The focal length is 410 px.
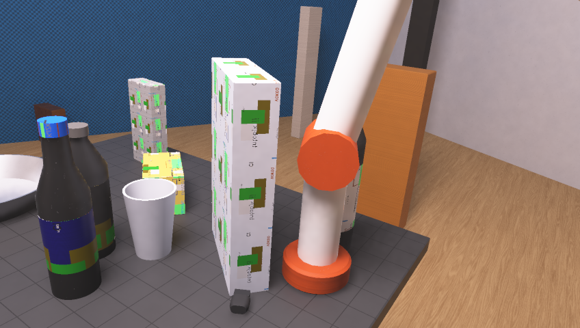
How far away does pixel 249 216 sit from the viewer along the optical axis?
0.517 meters

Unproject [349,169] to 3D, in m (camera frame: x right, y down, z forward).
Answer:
(0.072, 0.007, 0.503)

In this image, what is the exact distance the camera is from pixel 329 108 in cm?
49.9

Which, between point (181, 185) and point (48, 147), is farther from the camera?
point (181, 185)

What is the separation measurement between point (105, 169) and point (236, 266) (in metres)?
0.234

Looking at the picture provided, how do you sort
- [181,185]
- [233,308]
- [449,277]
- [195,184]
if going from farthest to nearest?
[449,277] > [195,184] > [181,185] > [233,308]

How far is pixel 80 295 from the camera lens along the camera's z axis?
0.531 meters

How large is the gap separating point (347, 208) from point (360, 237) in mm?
103

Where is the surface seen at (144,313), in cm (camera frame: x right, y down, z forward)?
(-18.2, 18.8, 51.5)

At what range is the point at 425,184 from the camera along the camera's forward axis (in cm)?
268.7

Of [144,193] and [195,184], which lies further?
[195,184]

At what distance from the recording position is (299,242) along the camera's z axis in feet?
1.929

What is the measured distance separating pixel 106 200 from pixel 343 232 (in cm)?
36.0

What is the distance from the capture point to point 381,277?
0.618m

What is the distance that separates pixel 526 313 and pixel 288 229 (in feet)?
4.420

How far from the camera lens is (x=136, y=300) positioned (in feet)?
1.758

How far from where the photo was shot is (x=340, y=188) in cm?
51.3
